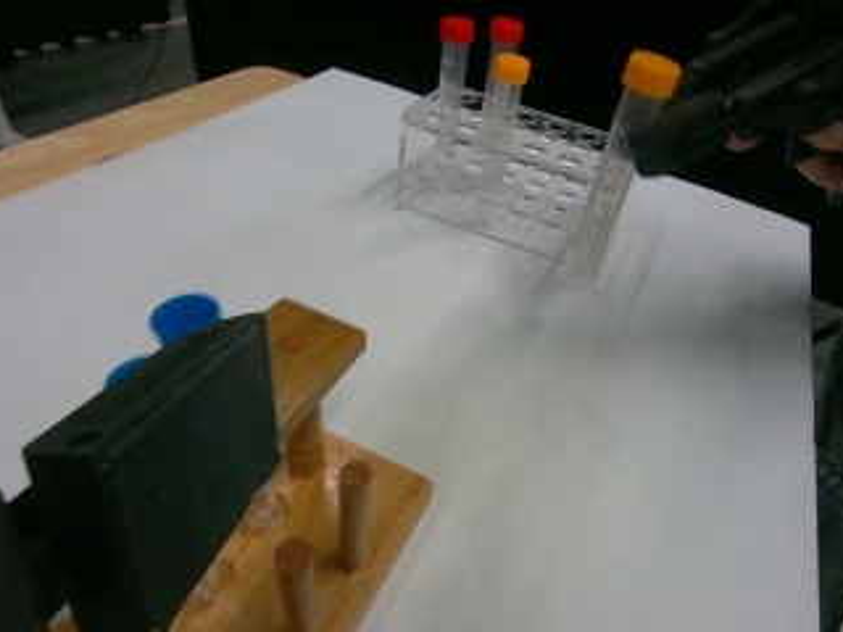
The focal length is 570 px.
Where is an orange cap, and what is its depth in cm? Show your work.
Location: (654, 72)
Endpoints: (626, 65), (676, 82)
Apparent span = √((676 − 626)² + (82 − 65)²) = 53 px
Physical span ≈ 2.1 cm
Distance from the camera = focal length × physical span / apparent span = 570 × 2.1 / 53 = 22.6 cm
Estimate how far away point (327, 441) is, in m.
0.246
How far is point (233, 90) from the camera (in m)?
0.575
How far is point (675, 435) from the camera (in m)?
0.298
